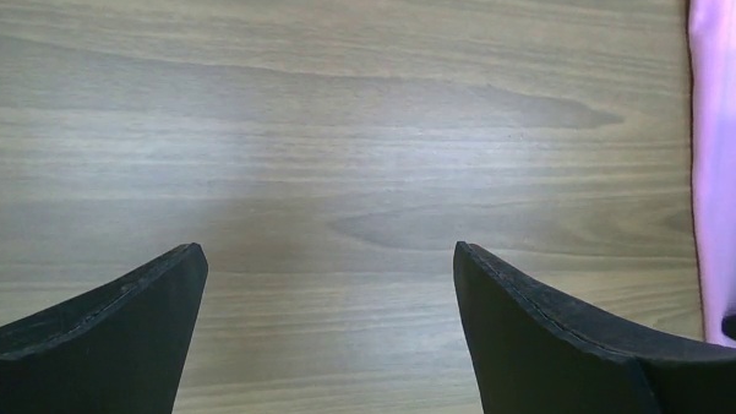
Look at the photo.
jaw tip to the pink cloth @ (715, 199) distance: 28.4 cm
